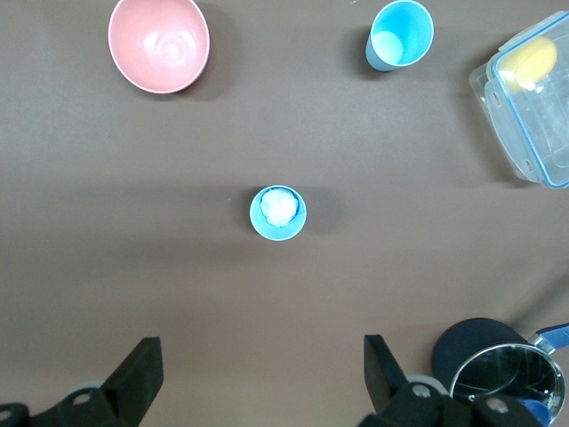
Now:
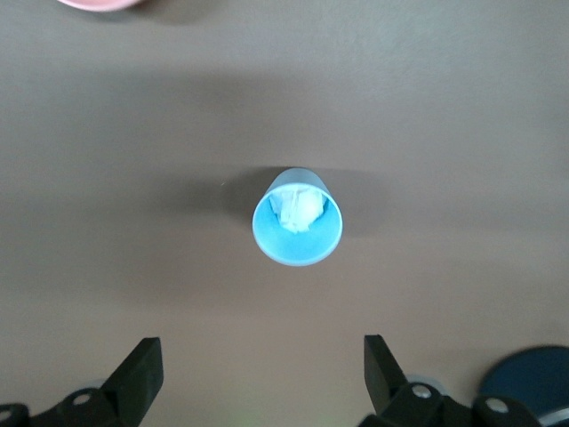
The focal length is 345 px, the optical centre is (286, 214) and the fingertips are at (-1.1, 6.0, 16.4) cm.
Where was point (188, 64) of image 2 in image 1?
[209, 123]
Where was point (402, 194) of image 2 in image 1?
[350, 201]
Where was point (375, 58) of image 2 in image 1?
[323, 116]
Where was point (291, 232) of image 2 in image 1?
[275, 226]
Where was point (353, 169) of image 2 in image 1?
[316, 185]
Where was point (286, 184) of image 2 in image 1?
[271, 190]
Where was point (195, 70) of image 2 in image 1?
[213, 127]
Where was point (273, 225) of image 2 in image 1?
[263, 222]
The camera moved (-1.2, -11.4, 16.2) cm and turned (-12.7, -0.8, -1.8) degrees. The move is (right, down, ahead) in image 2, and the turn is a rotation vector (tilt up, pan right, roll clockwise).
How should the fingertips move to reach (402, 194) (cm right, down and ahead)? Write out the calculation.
Same point in image 1: (350, 201)
Lens distortion: small
Without the rotation = (350, 201) rotated by (12.7, 0.8, 1.8) degrees = (359, 125)
Shift in y = 125 - 194 = -69 px
Pixels from centre = 125 - 214 = -89 px
Depth = (focal length * move down - pixels from centre * move ahead) / shift = (345 * (-11.4) - (-89) * 16.2) / (-69) = (-3933 - (-1441.8)) / (-69) = -2491.2 / (-69) = 36.1 cm
Right of the camera = (x - centre x) * depth / focal length = (402 - 286) * 36.1 / 345 = 12.1 cm
Down from the camera = (y - centre y) * depth / focal length = (194 - 214) * 36.1 / 345 = -2.1 cm
From the fingertips = (right, down, depth) - fingertips = (12.1, -2.1, 36.1) - (-1.1, 6.0, 16.4) = (13.2, -8.1, 19.7) cm
Would the fingertips close on that exact spot? no
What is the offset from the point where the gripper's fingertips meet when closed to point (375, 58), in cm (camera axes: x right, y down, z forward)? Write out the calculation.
Same point in image 1: (323, 116)
Lens distortion: small
Without the rotation = (323, 116) rotated by (12.7, 0.8, 1.8) degrees = (336, 27)
Shift in x = 336 - 375 = -39 px
Pixels from centre = 336 - 286 = 50 px
Depth = (focal length * move right - pixels from centre * move ahead) / shift = (345 * (-1.2) - 50 * 16.2) / (-39) = (-414 - 810) / (-39) = -1224 / (-39) = 31.4 cm
Right of the camera = (x - centre x) * depth / focal length = (375 - 286) * 31.4 / 345 = 8.1 cm
Down from the camera = (y - centre y) * depth / focal length = (58 - 214) * 31.4 / 345 = -14.2 cm
From the fingertips = (right, down, depth) - fingertips = (8.1, -14.2, 31.4) - (-1.1, 6.0, 16.4) = (9.2, -20.2, 15.0) cm
Would the fingertips close on that exact spot? no
